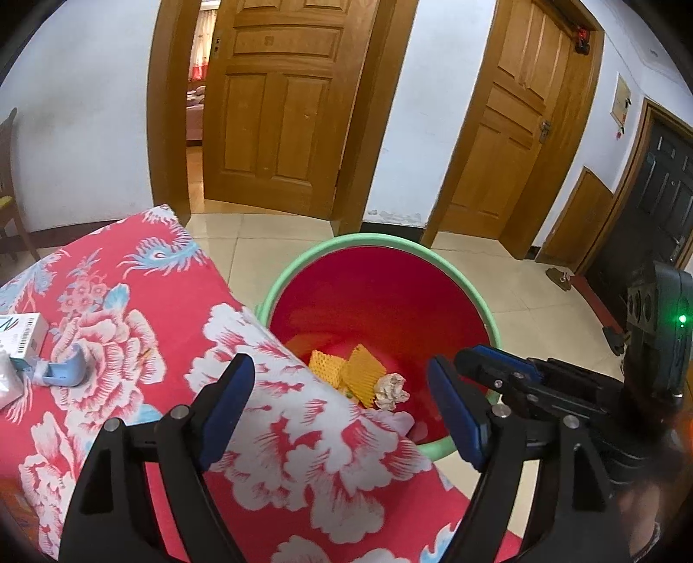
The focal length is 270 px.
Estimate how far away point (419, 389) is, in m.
0.393
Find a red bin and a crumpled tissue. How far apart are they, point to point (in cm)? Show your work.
Red bin: at (381, 299), depth: about 37.1 cm
Crumpled tissue: at (391, 391), depth: about 40.2 cm
Difference in the image plane: about 15.3 cm
Depth difference = 40.2 - 37.1 = 3.1 cm
Straight-line distance = sqrt(difference in the image plane^2 + depth difference^2) = sqrt(15.3^2 + 3.1^2) = 15.6 cm
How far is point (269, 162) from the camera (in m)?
1.270
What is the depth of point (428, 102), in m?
0.889
